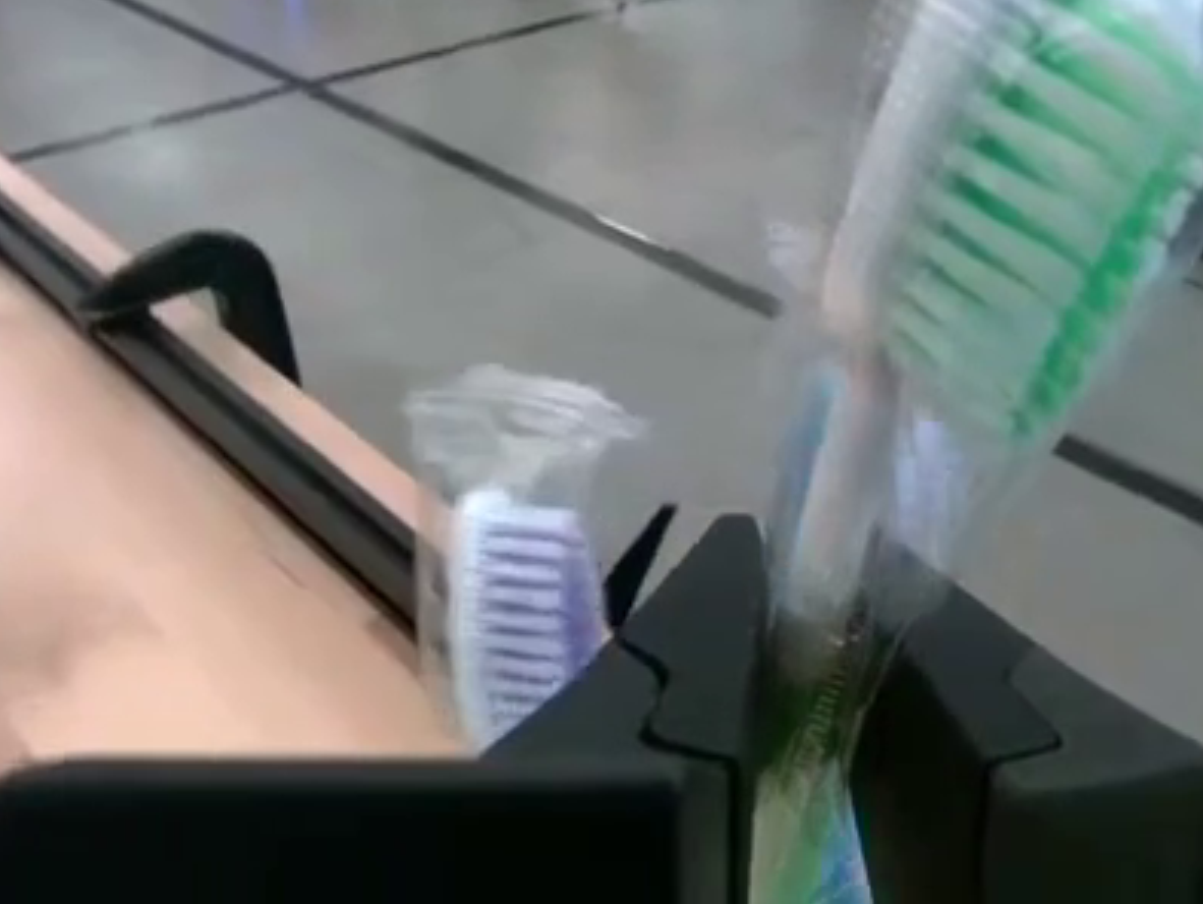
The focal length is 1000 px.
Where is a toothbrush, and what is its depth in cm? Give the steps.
Pixel: (526, 594)
Opposite edges: (450, 618), (603, 618)
Span in the image = 603 - 450 = 153 px
Real span ≈ 1.8 cm
Depth = focal length * real span / span in the image = 1000 * 1.8 / 153 = 11.8 cm
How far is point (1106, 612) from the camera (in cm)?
144.9
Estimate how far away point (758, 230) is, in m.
2.388
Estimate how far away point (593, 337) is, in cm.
197.6
